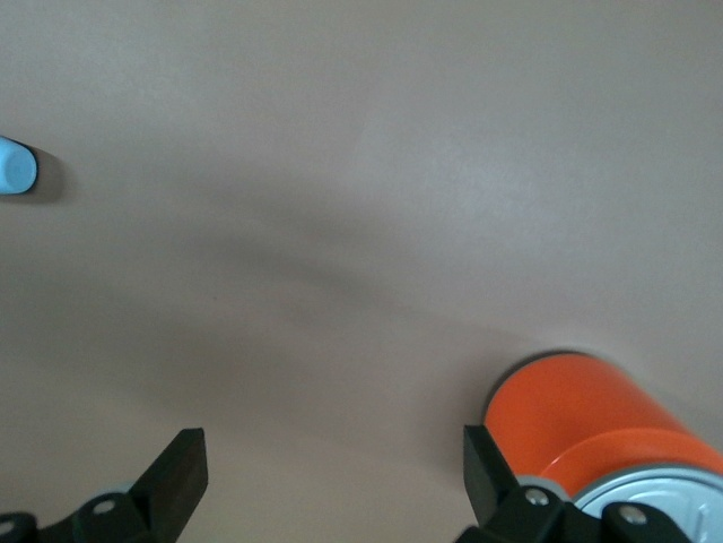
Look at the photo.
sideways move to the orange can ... Right: 18.7 cm.
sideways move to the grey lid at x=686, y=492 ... Right: 23.3 cm.
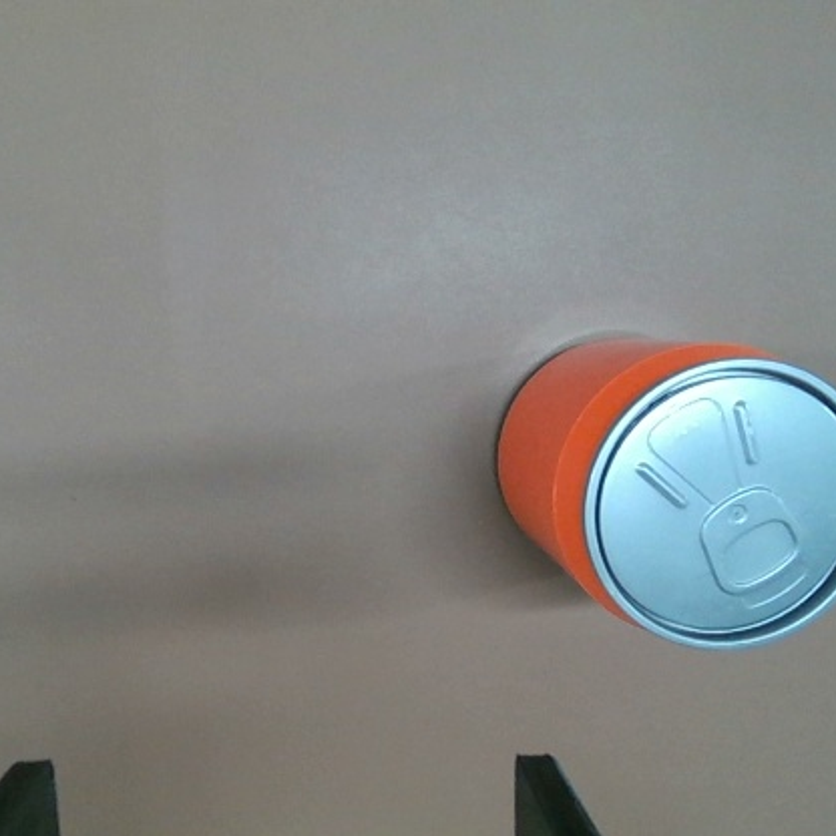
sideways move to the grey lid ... Right: 23.0 cm.
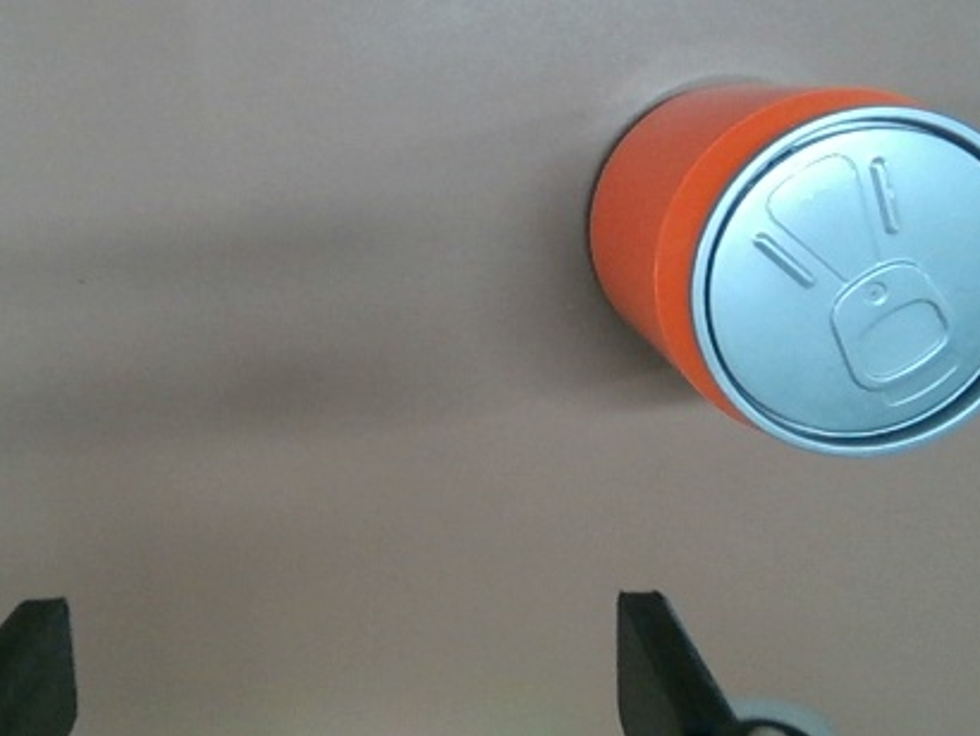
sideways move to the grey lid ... Right: 22.6 cm.
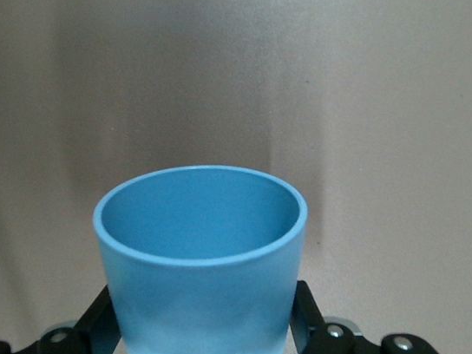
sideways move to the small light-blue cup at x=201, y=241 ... Left: 0.3 cm.
